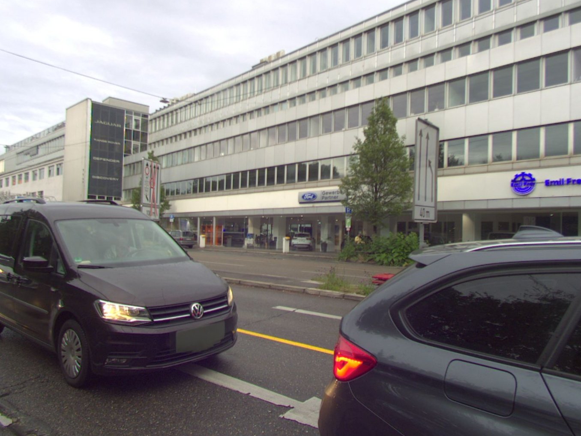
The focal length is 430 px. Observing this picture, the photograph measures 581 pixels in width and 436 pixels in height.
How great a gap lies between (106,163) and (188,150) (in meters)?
18.0

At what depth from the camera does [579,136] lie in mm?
24450

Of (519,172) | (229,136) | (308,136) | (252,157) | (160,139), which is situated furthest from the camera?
(160,139)

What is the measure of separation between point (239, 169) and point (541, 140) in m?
23.9

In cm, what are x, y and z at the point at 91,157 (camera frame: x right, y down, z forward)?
(-2758, -813, 5713)

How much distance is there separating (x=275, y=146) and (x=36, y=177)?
55.1 metres

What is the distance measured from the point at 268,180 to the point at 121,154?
2645 centimetres

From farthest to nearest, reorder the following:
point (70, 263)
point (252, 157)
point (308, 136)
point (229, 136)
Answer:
1. point (229, 136)
2. point (252, 157)
3. point (308, 136)
4. point (70, 263)

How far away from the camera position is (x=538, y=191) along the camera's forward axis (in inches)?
894

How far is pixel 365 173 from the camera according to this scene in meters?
25.0

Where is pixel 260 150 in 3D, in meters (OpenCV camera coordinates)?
(-2.80, -5.89, 38.40)

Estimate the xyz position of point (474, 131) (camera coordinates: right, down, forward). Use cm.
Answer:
(1029, -472, 2506)

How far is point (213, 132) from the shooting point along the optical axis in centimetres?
4390

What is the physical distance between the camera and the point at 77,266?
405cm

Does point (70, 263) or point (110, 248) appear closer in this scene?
point (70, 263)

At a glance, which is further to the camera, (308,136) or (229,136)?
(229,136)

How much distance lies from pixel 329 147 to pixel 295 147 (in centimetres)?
359

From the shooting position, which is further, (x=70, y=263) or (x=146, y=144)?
(x=146, y=144)

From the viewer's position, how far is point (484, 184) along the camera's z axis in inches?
967

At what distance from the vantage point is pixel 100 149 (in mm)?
57913

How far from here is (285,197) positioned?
3568 cm

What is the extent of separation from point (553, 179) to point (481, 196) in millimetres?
3469

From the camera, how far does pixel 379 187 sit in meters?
25.4
